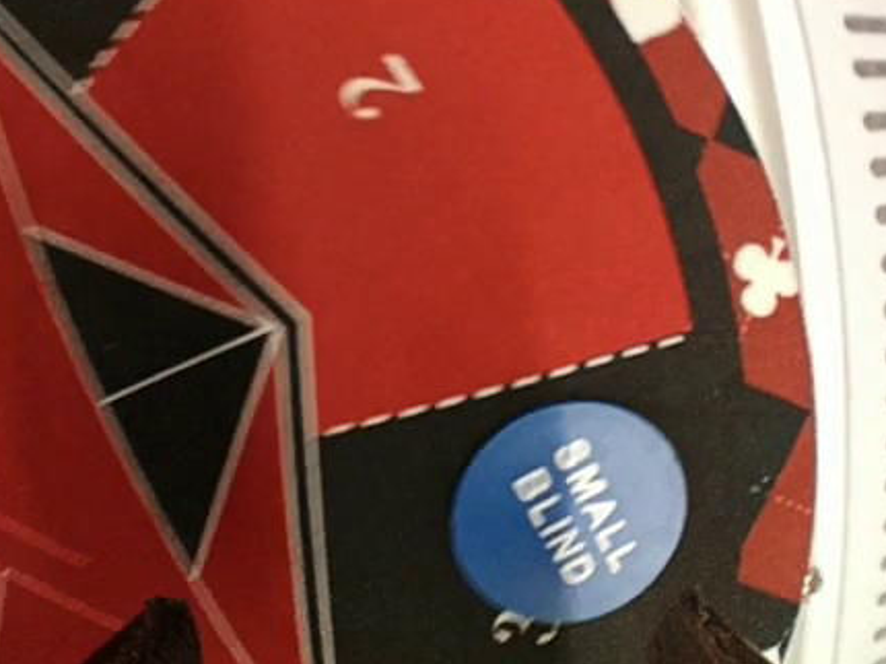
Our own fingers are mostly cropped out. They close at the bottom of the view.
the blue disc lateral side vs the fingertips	Right
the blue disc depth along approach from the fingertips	38 mm
